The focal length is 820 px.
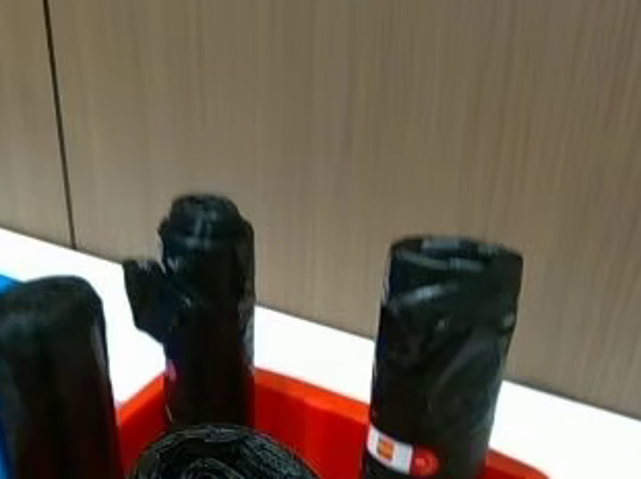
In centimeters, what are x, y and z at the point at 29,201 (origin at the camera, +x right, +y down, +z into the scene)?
(-23.9, -3.2, 64.9)

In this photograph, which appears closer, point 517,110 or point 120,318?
point 517,110

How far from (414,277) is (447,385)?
0.039 metres

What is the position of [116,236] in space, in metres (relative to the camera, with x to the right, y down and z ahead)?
(-0.158, -0.003, 0.618)

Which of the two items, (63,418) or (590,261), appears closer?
(63,418)

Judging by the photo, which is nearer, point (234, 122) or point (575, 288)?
point (575, 288)

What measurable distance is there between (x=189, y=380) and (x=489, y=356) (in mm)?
124

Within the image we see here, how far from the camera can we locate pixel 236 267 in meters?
0.322

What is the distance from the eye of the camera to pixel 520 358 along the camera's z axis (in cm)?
50.7

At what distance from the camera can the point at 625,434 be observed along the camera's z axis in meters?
0.475

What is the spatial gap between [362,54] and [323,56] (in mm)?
25

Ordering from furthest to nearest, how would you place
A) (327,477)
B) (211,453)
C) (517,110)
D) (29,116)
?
(29,116) → (517,110) → (327,477) → (211,453)

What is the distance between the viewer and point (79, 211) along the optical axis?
24.68 inches

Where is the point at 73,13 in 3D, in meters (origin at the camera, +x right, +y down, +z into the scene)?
(-0.171, -0.157, 0.556)

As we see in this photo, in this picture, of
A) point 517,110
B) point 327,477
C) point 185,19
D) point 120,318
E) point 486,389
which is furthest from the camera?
point 120,318

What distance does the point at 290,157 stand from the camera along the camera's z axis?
20.65 inches

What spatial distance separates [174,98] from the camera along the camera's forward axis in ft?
1.789

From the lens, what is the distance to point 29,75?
1.952ft

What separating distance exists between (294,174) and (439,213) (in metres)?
0.095

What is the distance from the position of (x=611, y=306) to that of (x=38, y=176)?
42.4 cm

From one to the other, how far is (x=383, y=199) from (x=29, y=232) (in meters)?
0.323

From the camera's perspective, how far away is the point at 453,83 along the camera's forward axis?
461 mm

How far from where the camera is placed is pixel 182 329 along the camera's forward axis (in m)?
0.326
